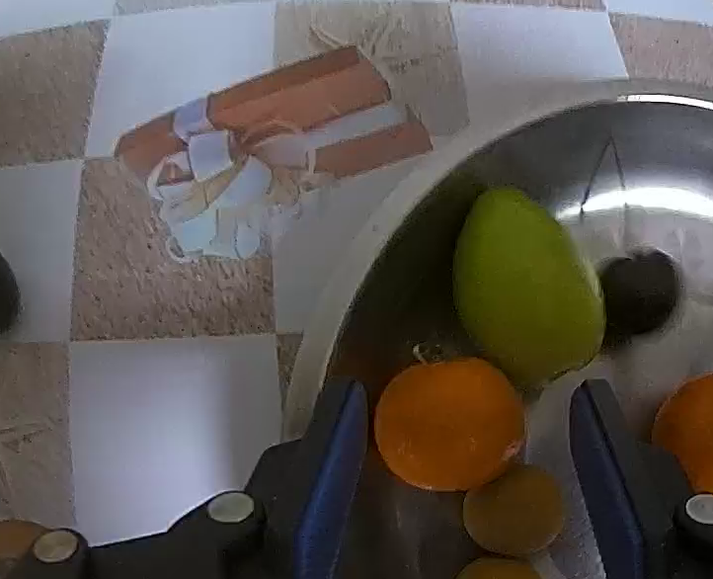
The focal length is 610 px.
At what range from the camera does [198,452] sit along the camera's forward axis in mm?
166

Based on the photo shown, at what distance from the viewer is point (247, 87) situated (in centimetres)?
19.6

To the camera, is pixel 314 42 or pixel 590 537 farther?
pixel 314 42

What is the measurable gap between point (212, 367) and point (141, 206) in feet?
0.18

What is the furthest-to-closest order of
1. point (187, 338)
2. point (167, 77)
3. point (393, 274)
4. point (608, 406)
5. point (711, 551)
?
point (167, 77) > point (187, 338) > point (393, 274) > point (608, 406) > point (711, 551)

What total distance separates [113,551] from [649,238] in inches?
6.95

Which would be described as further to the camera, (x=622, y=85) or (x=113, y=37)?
(x=113, y=37)

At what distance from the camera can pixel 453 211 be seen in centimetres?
16.1

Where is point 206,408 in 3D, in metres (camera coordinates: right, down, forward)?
(-0.044, 0.034, 0.169)

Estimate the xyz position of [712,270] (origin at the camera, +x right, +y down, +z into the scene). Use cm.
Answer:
(12.0, -0.5, 18.0)

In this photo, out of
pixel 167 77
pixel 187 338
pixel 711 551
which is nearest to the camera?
pixel 711 551

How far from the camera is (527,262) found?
5.83 inches

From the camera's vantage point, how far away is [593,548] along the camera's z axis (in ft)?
0.52

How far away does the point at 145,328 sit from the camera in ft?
0.57

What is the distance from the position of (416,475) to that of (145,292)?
0.10 metres

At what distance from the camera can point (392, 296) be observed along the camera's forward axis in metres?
0.16

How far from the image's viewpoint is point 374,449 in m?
0.16

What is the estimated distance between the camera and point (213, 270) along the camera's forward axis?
18.0 centimetres

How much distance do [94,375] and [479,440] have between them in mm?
113

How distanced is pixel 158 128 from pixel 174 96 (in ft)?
0.04

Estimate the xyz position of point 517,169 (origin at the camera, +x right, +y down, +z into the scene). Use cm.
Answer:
(4.6, -3.4, 16.6)

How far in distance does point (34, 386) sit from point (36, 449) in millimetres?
19
